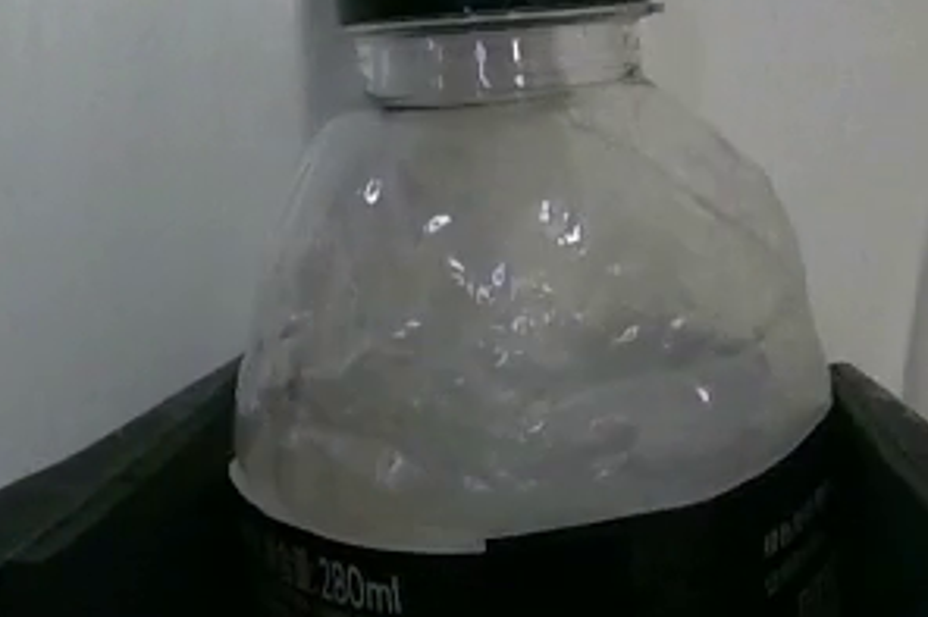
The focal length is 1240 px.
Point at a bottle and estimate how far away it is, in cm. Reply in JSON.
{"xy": [534, 393], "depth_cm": 10.3}
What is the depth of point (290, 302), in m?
0.12
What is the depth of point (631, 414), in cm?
10.4
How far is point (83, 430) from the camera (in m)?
0.15
